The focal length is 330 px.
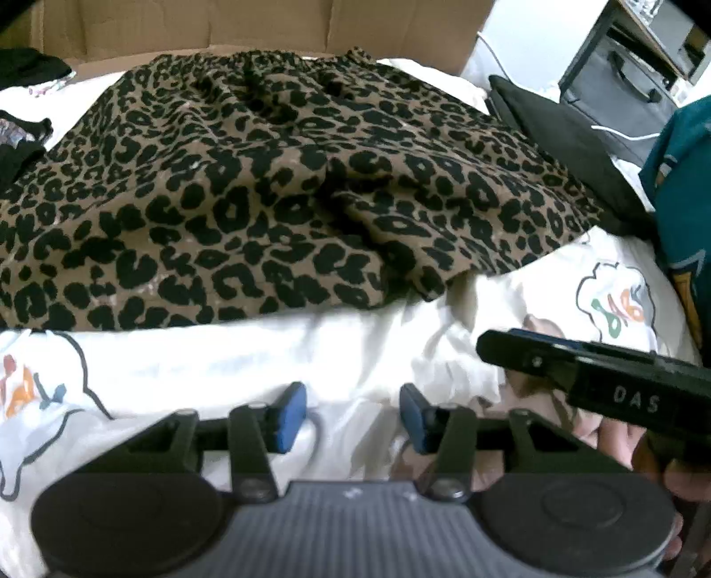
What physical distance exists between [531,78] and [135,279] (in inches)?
26.61

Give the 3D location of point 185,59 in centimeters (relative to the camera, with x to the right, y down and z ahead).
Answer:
(-20.6, -30.8, 27.1)

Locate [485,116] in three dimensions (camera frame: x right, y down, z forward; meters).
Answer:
(0.153, -0.227, 0.310)

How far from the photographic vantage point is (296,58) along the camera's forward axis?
29.9 cm

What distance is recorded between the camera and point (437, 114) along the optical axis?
0.29 meters

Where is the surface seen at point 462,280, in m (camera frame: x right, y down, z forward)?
(0.070, -0.021, 0.204)

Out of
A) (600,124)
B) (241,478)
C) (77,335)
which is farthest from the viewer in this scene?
(600,124)

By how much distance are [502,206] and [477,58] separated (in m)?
0.42

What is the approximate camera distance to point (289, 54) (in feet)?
0.98

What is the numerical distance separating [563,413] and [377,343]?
0.420 feet

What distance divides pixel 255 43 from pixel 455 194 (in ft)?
1.62

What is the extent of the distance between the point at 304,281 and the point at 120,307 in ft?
0.36

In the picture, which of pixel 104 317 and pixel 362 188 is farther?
pixel 362 188

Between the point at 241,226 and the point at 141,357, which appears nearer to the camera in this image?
the point at 141,357

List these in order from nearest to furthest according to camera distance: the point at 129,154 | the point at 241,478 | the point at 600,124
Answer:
the point at 241,478 → the point at 129,154 → the point at 600,124

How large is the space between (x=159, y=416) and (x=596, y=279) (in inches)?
14.57

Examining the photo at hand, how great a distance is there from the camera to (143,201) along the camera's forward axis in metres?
0.15

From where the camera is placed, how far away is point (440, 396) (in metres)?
0.17

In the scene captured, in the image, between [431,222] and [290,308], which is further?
[431,222]

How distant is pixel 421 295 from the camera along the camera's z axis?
0.605 ft

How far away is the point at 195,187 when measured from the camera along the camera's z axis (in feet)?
0.54

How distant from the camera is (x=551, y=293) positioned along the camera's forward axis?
0.23 meters

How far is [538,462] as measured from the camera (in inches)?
2.45
